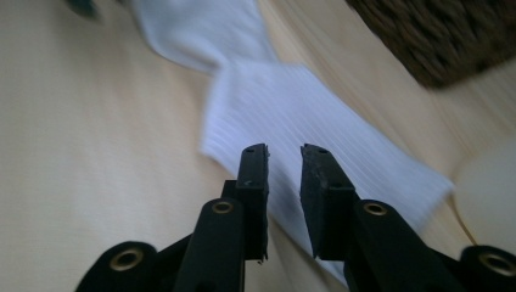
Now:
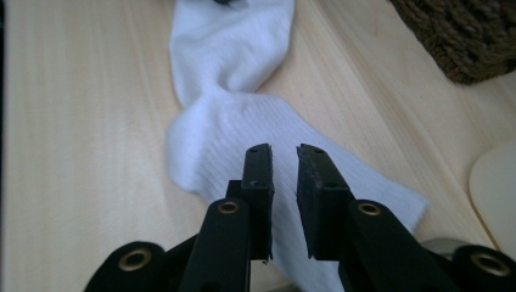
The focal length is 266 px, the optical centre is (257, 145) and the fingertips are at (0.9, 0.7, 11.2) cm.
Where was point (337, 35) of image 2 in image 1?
[301, 45]
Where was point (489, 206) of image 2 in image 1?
[478, 220]
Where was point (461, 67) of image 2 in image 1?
[432, 71]
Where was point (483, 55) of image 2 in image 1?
[453, 58]
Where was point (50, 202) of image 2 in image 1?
out of view
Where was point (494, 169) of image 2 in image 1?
[479, 179]
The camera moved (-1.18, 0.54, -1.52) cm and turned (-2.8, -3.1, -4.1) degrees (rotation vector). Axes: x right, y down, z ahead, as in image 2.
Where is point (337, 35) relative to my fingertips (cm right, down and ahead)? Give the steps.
Same point in image 1: (301, 45)
Lens distortion: small
Without the rotation = (301, 45) rotated by (2.8, 3.1, 4.1) degrees = (325, 33)
Shift in x = 325 - 337 = -12 px
Pixels from centre = 325 - 257 = 68 px
Depth = (focal length * move right - pixels from centre * move ahead) / shift = (266 * (-1.18) - 68 * (-1.52)) / (-12) = (-313.88 - (-103.36)) / (-12) = -210.52 / (-12) = 17.5 cm
Right of the camera = (x - centre x) * depth / focal length = (337 - 257) * 17.5 / 266 = 5.3 cm
Down from the camera = (y - centre y) * depth / focal length = (35 - 145) * 17.5 / 266 = -7.2 cm
Offset = (right, down, depth) - fingertips = (5.3, -7.2, 17.5) - (0.9, 0.7, 11.2) = (4.4, -7.9, 6.3) cm
Between the fingers? no
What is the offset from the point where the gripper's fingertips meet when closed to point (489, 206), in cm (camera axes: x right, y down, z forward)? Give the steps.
Same point in image 1: (478, 220)
Lens distortion: small
Without the rotation = (478, 220) rotated by (2.8, 3.1, 4.1) degrees = (494, 226)
Shift in y = 226 - 206 = 20 px
Pixels from centre = 226 - 145 = 81 px
Depth = (focal length * move down - pixels from centre * move ahead) / shift = (266 * 0.54 - 81 * (-1.52)) / 20 = (143.64 - (-123.12)) / 20 = 266.76 / 20 = 13.3 cm
Right of the camera = (x - centre x) * depth / focal length = (489 - 257) * 13.3 / 266 = 11.6 cm
Down from the camera = (y - centre y) * depth / focal length = (206 - 145) * 13.3 / 266 = 3.1 cm
Offset = (right, down, depth) - fingertips = (11.6, 3.1, 13.3) - (0.9, 0.7, 11.2) = (10.7, 2.4, 2.1) cm
Between the fingers? no
